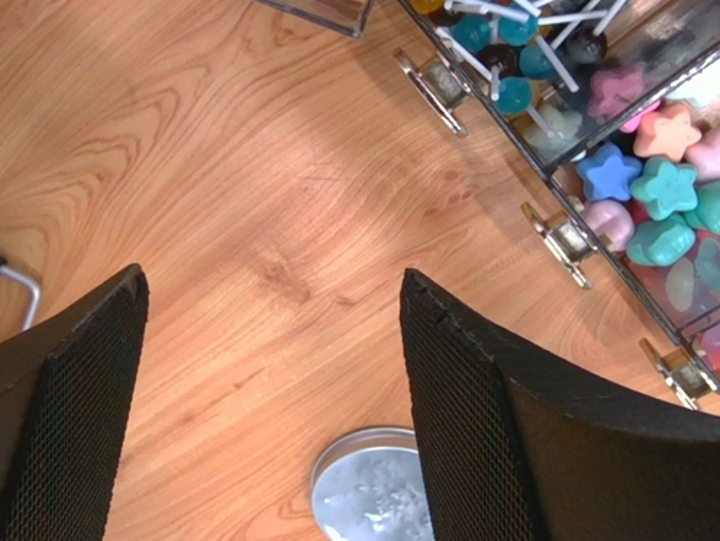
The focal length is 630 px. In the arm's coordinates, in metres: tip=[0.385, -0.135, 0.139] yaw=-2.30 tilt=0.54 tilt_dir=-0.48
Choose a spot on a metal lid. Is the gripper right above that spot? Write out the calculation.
Metal lid: at (367, 490)
Where the gripper would land: (319, 134)
Gap right in the picture ≈ 0.032 m
Gap up in the picture ≈ -0.189 m
Picture right, in the arm's axes = (cos(yaw), sin(yaw)) = (cos(-2.30), sin(-2.30)) = (-0.666, -0.746)
Picture up, in the arm's axes = (-sin(yaw), cos(yaw)) = (0.746, -0.666)
Move = gap right × picture right + gap up × picture up = 0.032 × (-0.666, -0.746) + (-0.189) × (0.746, -0.666) = (-0.162, 0.102) m
New position = tip + move = (0.385, -0.135) + (-0.162, 0.102) = (0.223, -0.033) m
Length of the move = √((-0.162)² + 0.102²) = 0.191 m
Lined up (within 0.02 m)? 0.191 ≥ 0.02, so no
